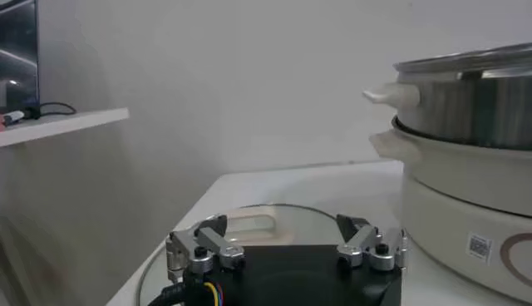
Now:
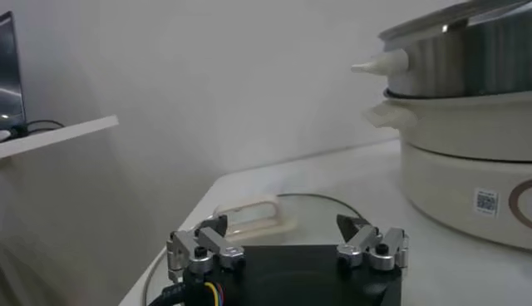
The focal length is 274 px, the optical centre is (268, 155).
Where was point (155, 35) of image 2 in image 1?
[173, 30]
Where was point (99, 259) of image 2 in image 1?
[94, 241]
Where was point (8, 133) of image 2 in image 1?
[22, 114]
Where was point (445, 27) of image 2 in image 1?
[459, 73]
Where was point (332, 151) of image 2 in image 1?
[334, 165]
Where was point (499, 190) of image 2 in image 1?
[493, 237]
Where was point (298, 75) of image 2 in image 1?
[310, 86]
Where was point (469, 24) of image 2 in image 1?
[483, 76]
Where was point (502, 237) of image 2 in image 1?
[490, 282]
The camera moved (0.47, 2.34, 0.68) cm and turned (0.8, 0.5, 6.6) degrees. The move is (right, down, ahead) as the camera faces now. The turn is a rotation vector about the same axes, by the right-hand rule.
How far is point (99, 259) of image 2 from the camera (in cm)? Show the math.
Match in image 1: (94, 241)
Lens distortion: small
Corrected for the turn = (94, 241) rotated by (-0.8, -0.5, -6.6) degrees = (101, 266)
Disparity in y = 266 - 259 = 7 px, too small to triangulate
Depth ≈ 83.3 cm
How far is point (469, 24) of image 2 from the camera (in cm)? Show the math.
Match in image 1: (483, 76)
Lens distortion: small
Corrected for the turn = (483, 76) rotated by (-0.8, -0.5, -6.6) degrees = (468, 57)
Disparity in y = 57 - 24 = 33 px
Pixels from centre = 57 - 155 = -98 px
Depth = (focal length × move down - pixels from centre × move ahead) / disparity = (274 × 2.34 - (-98) × 0.68) / 33 = (641.16 - (-66.64)) / 33 = 707.8 / 33 = 21.4 cm
